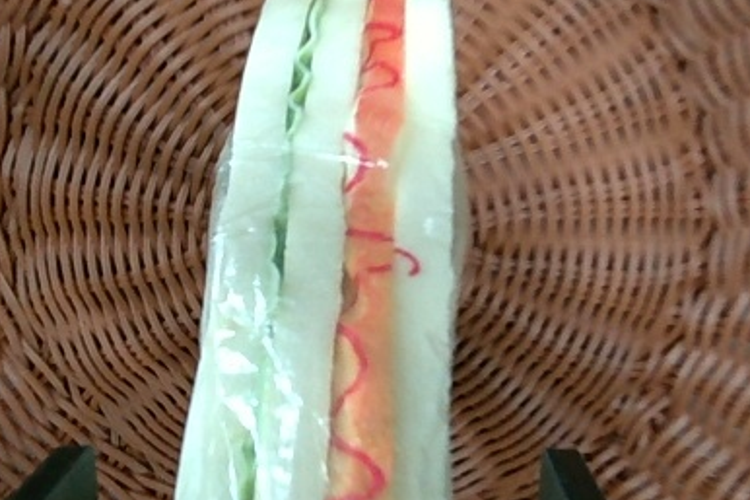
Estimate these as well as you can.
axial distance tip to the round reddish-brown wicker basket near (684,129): 7.1 cm
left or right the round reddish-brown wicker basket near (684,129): right
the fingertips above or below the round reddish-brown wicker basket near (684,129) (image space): below
